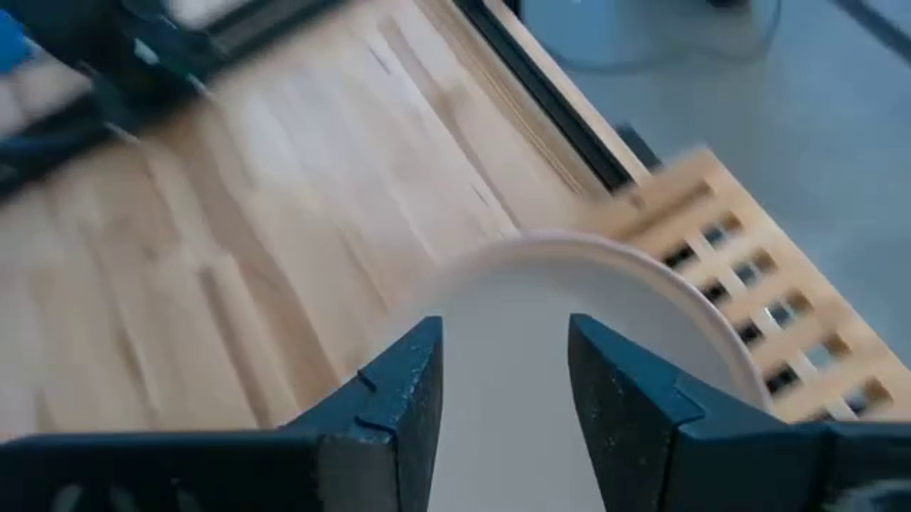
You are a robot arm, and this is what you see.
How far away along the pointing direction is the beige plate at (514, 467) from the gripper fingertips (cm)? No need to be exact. 8 cm
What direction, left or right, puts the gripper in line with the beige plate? right
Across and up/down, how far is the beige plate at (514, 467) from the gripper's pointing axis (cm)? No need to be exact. right 1 cm; down 12 cm
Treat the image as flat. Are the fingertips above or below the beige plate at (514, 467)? above
